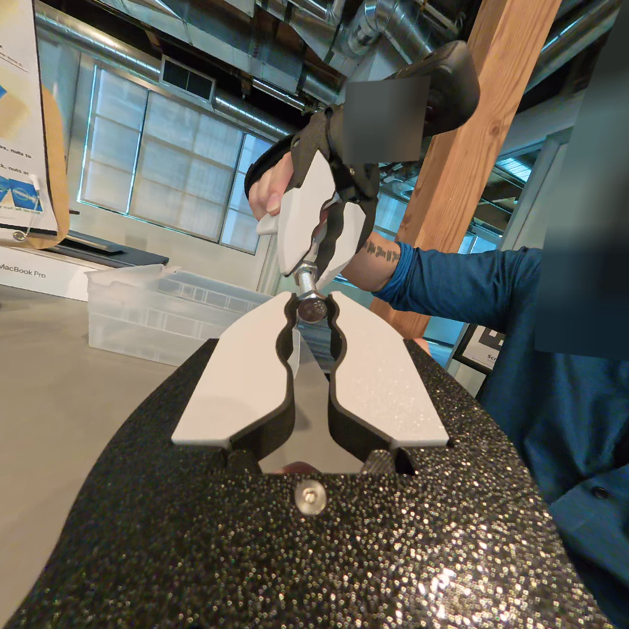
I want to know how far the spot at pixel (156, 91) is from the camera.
4.190 m
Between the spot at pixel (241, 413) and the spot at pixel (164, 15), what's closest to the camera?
the spot at pixel (241, 413)
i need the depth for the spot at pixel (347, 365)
0.083 m
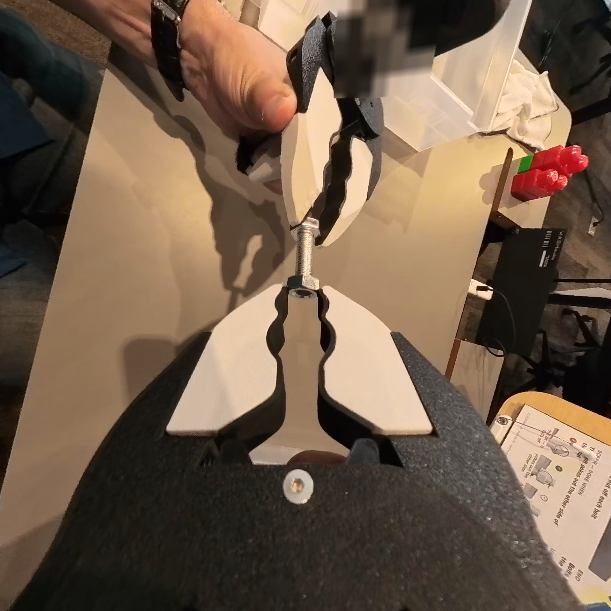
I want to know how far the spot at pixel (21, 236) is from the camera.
0.367 m
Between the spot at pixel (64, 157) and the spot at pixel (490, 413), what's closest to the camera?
the spot at pixel (64, 157)
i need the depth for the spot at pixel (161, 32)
0.176 m
